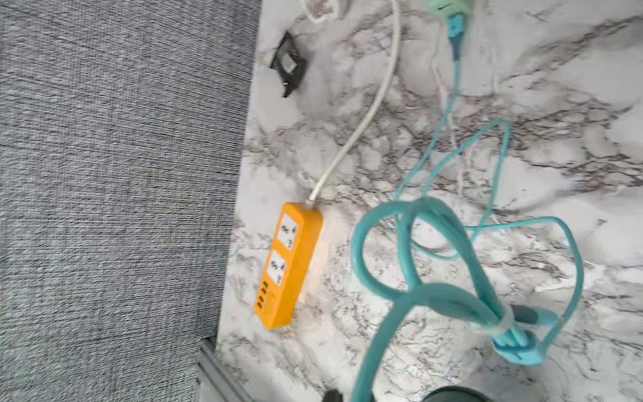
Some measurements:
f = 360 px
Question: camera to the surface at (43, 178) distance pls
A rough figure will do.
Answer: 53 centimetres.

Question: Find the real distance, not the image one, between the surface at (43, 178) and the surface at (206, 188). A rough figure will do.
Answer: 23 centimetres.

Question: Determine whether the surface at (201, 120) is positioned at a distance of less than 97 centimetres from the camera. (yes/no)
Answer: Yes.

